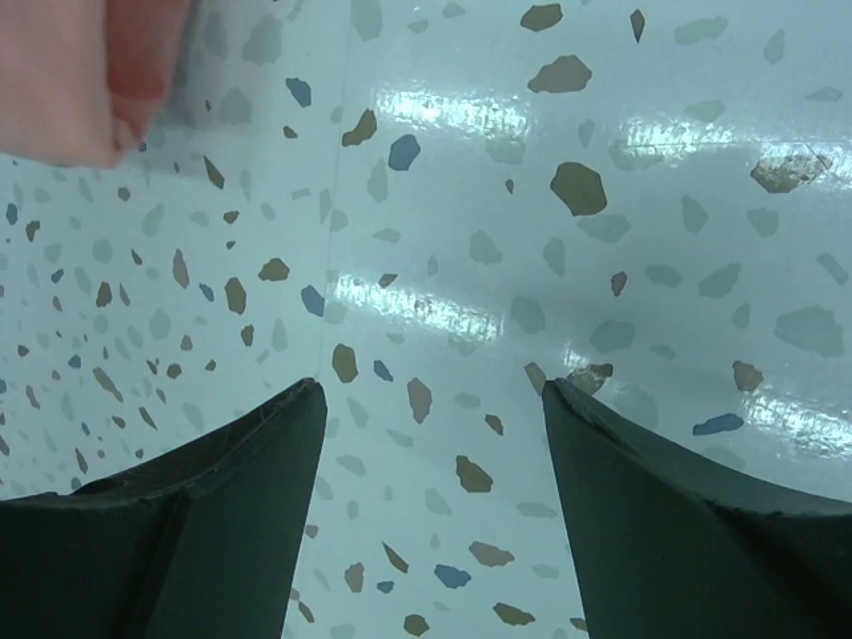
(1) The salmon-pink t-shirt near <80, 73> closer than 400 millimetres to the fingertips?
Solution: yes
